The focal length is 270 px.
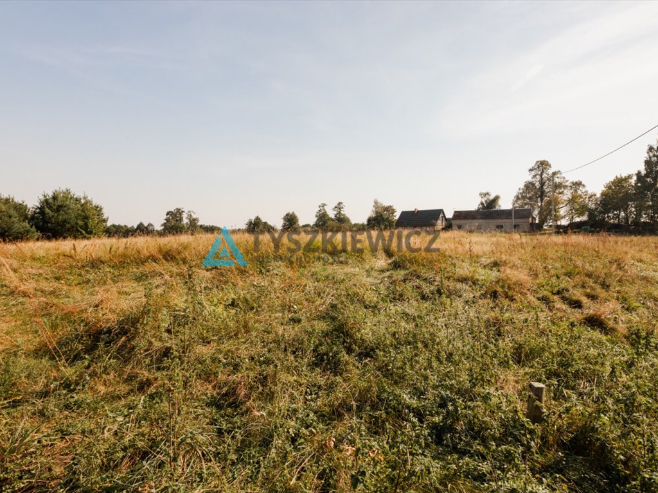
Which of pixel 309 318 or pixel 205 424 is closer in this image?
pixel 205 424

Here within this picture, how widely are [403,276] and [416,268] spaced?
0.64m

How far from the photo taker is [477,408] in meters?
2.59

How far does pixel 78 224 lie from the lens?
19.9 meters

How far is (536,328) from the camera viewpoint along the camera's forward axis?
14.4 feet

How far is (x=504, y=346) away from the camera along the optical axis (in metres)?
3.75

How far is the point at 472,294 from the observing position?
5613 millimetres

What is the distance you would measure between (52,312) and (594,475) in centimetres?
657

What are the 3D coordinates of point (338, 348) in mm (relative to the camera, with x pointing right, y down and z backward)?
(117, 1404, -3705)

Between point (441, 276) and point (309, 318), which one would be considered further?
point (441, 276)

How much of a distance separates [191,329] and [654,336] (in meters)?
6.78

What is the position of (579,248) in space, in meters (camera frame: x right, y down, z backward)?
(8.39, 0.07, -9.42)

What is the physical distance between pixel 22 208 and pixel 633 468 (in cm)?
3866

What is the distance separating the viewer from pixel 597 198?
39961 mm

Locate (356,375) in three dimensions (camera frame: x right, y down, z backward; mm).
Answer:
(319, 1554, -3272)

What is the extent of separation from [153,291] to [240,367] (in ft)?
8.15

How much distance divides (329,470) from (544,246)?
11.0m

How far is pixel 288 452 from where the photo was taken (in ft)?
7.26

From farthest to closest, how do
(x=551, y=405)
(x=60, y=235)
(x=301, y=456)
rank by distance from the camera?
(x=60, y=235), (x=551, y=405), (x=301, y=456)

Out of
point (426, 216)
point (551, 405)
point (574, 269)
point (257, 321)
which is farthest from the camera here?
point (426, 216)

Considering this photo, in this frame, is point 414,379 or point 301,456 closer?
point 301,456

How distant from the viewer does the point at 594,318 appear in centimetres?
484

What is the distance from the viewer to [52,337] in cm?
338
